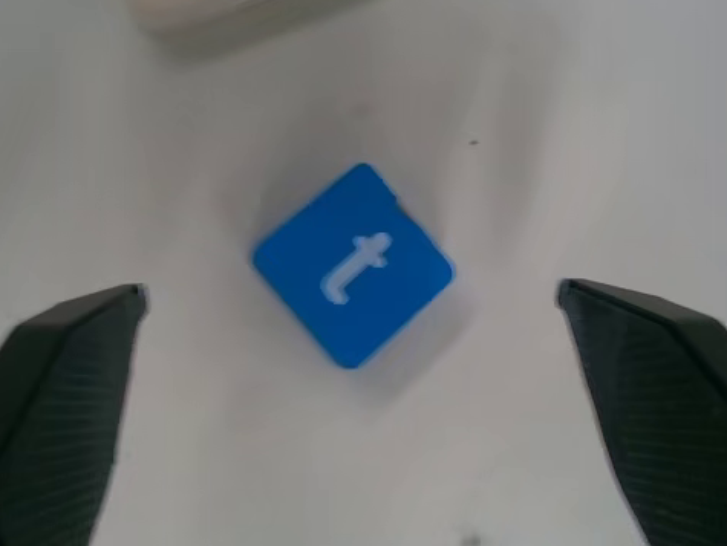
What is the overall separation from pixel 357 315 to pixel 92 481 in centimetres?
6.5

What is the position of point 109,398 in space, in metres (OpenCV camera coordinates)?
(-0.039, 0.019, 0.090)

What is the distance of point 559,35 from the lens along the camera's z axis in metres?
0.153

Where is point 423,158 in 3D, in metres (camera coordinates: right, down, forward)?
(0.015, -0.029, 0.152)

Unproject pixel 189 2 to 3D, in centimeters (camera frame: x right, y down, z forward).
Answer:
(-3.9, -6.1, 13.0)

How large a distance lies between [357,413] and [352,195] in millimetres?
53

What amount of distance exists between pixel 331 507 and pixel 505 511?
4.3 cm

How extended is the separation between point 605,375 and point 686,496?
0.074 ft

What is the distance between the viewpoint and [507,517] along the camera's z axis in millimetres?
152

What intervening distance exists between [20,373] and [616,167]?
143 millimetres

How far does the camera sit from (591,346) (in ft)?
0.327

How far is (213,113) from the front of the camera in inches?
5.55

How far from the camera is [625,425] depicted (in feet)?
0.292

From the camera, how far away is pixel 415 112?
0.492ft

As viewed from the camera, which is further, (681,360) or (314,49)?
(314,49)

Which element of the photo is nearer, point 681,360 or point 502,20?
point 681,360

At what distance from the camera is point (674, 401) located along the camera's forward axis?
0.077m

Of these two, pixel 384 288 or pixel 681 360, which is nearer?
pixel 681 360

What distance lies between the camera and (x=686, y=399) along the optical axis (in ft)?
0.243

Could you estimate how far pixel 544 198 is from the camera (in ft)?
0.510
